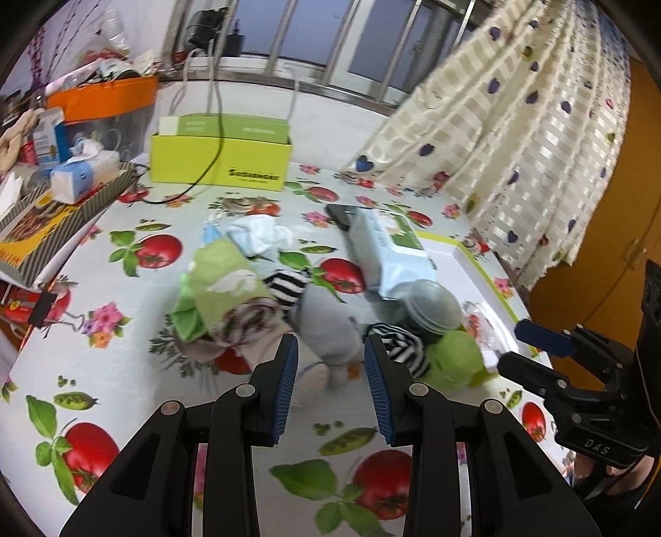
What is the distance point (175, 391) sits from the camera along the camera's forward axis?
0.165m

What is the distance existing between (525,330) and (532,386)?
6.2 centimetres

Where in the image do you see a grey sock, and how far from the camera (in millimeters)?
(329, 331), 211 millimeters

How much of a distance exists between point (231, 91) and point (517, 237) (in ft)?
3.401

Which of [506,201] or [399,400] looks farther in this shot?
[506,201]

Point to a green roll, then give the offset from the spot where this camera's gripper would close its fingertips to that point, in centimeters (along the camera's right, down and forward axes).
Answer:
[219, 277], offset (-8.9, -3.5, 6.4)

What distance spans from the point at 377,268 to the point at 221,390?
210 mm

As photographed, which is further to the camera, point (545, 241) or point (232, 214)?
point (545, 241)

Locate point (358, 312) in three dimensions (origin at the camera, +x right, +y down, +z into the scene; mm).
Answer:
(35, 40, 294)

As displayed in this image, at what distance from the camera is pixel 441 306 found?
251 millimetres

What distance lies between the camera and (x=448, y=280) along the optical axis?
0.405 m

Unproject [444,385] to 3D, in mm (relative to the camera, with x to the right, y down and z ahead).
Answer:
(109, 102, 207)

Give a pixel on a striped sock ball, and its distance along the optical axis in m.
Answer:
[399,347], 0.230 m

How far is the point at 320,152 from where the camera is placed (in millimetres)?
600

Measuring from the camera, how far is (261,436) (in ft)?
0.211

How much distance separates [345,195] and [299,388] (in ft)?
1.540

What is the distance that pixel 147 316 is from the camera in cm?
20.3

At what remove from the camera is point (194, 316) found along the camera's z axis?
20.9 centimetres

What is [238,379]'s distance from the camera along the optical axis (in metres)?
0.193

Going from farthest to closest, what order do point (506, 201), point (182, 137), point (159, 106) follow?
point (506, 201) > point (159, 106) > point (182, 137)
